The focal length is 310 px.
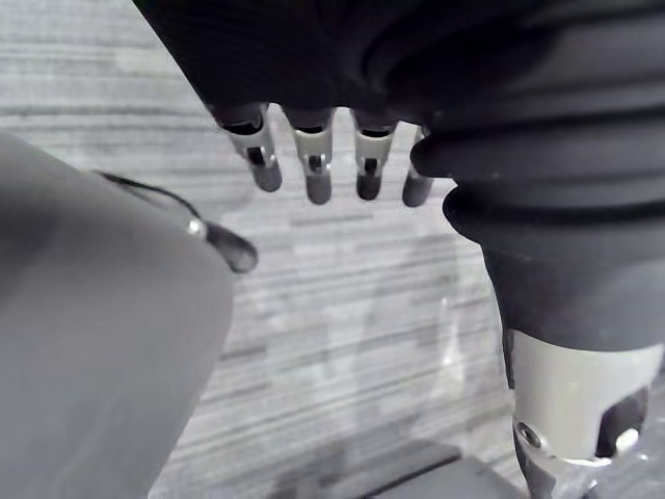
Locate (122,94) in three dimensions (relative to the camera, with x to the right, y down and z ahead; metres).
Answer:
(-0.360, -0.274, 0.519)

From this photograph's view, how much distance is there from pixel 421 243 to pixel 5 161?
65.9 cm

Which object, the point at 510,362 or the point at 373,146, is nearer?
the point at 510,362

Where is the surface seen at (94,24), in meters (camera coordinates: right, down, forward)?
(-0.401, -0.384, 0.506)

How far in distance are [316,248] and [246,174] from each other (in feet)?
0.633

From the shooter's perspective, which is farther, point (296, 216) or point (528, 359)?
point (296, 216)

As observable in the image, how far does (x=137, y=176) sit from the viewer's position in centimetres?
52.5

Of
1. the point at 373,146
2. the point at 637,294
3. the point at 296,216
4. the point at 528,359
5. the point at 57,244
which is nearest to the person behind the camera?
the point at 637,294

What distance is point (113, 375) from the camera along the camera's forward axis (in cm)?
18.1

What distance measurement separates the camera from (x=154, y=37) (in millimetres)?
540

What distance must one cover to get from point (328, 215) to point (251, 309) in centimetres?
23.8

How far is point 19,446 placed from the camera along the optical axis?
5.17 inches

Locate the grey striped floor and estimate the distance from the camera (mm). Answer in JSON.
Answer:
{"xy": [343, 313], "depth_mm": 650}

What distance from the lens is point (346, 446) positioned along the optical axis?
0.649 m

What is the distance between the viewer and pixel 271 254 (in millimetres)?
601

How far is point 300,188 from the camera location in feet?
2.041

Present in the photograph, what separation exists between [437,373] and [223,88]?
2.490 feet

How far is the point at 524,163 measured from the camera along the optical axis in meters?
0.047
